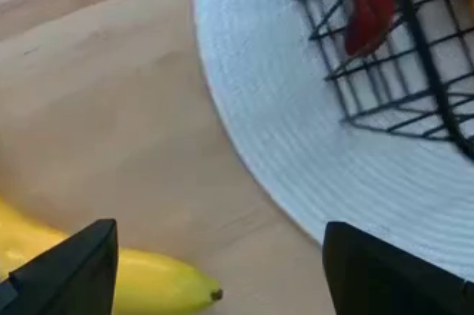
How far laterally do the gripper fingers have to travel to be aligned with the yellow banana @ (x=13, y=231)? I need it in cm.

9.6 cm to the left

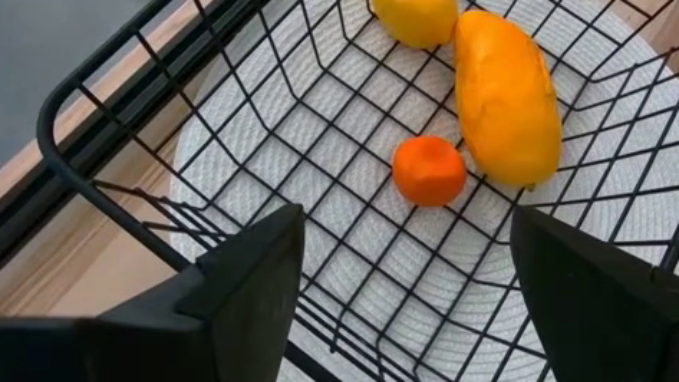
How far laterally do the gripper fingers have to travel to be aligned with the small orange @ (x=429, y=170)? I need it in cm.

2.0 cm to the right

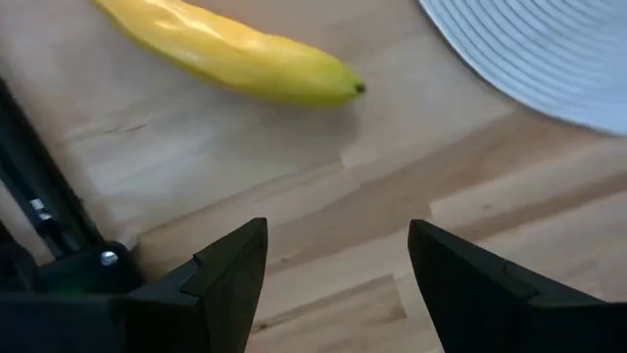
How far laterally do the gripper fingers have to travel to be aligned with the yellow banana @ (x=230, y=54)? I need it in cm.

5.4 cm to the left

